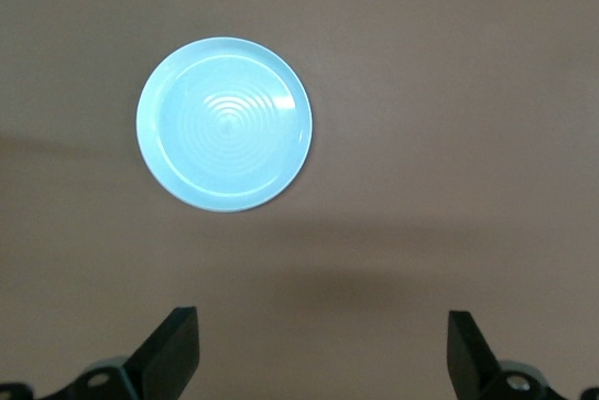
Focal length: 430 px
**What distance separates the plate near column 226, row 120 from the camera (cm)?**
46.7 cm

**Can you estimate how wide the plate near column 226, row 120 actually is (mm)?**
188 mm

